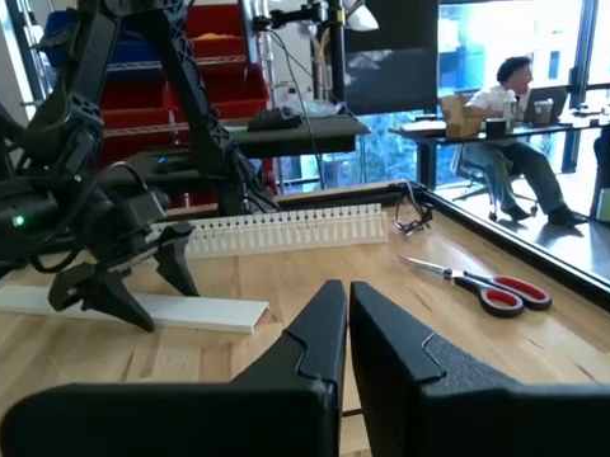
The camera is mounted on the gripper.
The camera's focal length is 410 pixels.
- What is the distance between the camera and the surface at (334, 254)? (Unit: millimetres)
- It's roughly 593 mm from the lens.
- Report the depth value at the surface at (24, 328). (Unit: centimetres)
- 47.5 cm from the camera.
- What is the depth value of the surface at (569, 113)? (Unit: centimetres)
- About 275.1 cm.
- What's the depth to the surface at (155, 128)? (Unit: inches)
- That's 100.6 in.
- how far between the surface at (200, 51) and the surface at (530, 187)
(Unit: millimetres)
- ~2298 mm
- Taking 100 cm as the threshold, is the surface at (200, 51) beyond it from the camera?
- Yes.
